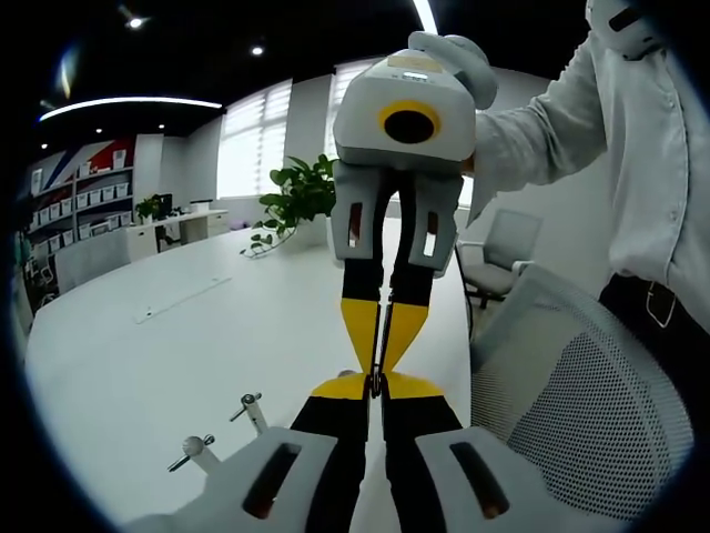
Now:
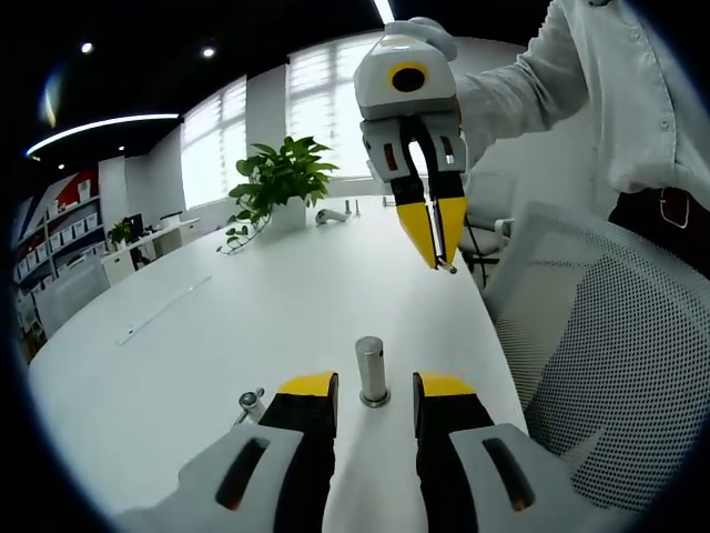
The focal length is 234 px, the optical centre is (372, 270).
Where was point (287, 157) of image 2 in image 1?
[320, 174]
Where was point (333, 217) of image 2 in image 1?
hidden
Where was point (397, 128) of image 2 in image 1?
moved
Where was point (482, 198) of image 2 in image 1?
[504, 236]
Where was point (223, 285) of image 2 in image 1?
[241, 290]
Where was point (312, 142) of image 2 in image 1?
hidden
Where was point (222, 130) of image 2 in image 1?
[262, 128]
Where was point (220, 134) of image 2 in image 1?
[260, 132]
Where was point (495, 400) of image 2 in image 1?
hidden
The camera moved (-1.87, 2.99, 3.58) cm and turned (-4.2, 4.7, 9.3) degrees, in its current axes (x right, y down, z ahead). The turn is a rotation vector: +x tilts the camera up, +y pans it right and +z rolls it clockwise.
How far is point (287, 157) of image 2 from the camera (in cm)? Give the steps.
In image 1: (320, 174)
Lens distortion: too large to triangulate
Depth ≈ 74.7 cm
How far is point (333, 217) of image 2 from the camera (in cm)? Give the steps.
In image 1: hidden, so can't triangulate
Depth ≈ 88.7 cm
